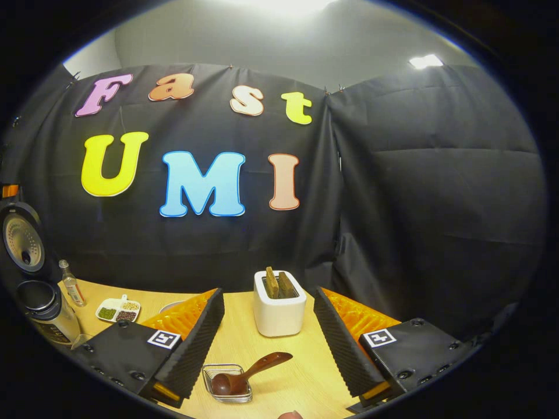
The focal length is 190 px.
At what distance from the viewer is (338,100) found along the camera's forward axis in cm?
104.6

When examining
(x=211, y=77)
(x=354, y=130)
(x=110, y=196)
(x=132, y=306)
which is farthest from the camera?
(x=354, y=130)

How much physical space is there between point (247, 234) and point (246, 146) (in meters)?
0.454

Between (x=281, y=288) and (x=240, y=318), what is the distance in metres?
0.207

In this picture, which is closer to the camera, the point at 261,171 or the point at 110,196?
the point at 110,196

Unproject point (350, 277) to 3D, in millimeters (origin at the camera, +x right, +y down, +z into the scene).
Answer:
(344, 365, 796)

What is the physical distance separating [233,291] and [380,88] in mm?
1541

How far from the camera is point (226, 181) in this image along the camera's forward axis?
29.64 inches

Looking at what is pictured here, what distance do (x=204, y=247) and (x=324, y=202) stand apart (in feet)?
2.087

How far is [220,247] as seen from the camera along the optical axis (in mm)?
744

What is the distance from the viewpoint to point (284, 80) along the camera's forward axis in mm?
929

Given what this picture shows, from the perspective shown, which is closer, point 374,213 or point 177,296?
point 177,296

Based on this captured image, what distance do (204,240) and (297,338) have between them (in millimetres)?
547

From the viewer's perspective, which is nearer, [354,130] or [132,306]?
[132,306]

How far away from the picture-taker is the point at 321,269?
0.921 metres

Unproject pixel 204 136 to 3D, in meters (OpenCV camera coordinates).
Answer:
(-0.325, -0.370, 0.719)

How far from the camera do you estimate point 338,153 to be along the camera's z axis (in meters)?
1.042

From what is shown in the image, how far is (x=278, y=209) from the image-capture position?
0.863 m

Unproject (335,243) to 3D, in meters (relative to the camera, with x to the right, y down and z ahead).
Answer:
(0.305, 0.206, 0.961)

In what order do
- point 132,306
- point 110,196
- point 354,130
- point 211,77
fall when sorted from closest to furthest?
point 132,306 → point 110,196 → point 211,77 → point 354,130

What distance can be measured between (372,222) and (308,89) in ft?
3.378

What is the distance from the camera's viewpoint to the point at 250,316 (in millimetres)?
505

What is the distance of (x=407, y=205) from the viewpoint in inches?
27.10
